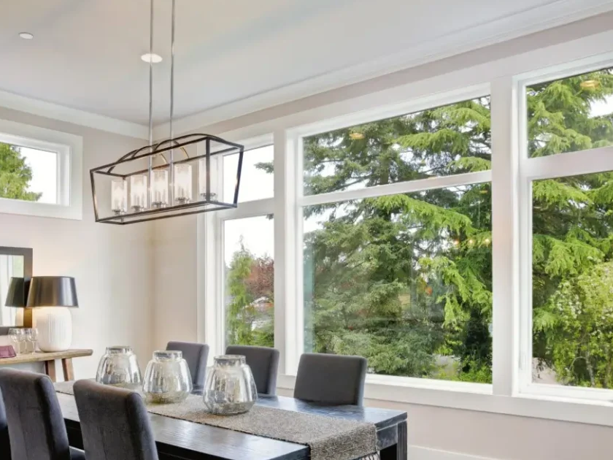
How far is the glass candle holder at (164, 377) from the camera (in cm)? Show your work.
Edge pixels: (167, 350), (167, 403)
Physical size ≈ 24.9 cm
Size in the image = 403 − 350 = 53 px
Focal length ≈ 580 px
Distance from the camera = focal length × physical size / size in the image = 580 × 24.9 / 53 = 272.5 cm
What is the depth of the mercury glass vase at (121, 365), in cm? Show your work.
Edge pixels: (95, 374), (141, 374)
Physical size ≈ 22.0 cm
Size in the image = 141 − 95 = 46 px
Distance from the camera = focal length × physical size / size in the image = 580 × 22.0 / 46 = 277.4 cm
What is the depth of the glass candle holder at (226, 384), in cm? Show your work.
Edge pixels: (229, 354), (229, 415)
Physical size ≈ 25.6 cm
Size in the image = 415 − 354 = 61 px
Distance from the camera = focal length × physical size / size in the image = 580 × 25.6 / 61 = 243.4 cm
